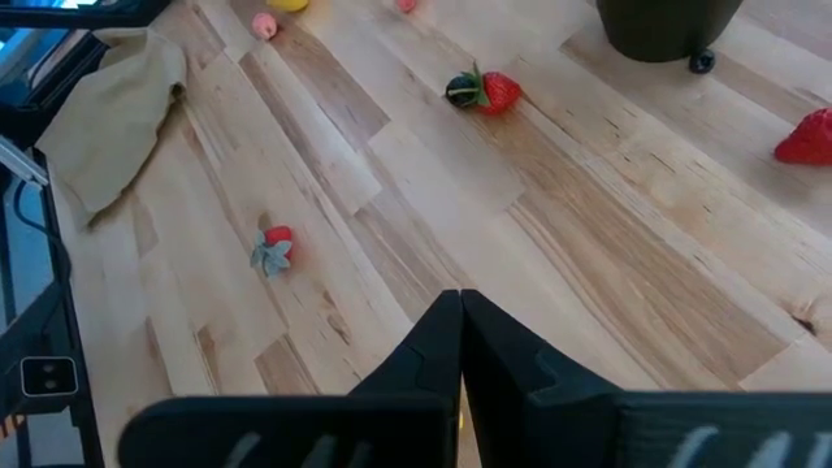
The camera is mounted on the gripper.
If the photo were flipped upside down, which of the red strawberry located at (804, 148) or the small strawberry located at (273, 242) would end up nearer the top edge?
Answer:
the small strawberry
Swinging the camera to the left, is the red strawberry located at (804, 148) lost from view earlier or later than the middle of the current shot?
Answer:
earlier
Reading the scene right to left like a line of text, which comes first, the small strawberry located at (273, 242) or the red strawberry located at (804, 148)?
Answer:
the red strawberry
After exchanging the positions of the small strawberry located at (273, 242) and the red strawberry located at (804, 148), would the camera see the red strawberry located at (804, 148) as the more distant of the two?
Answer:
yes
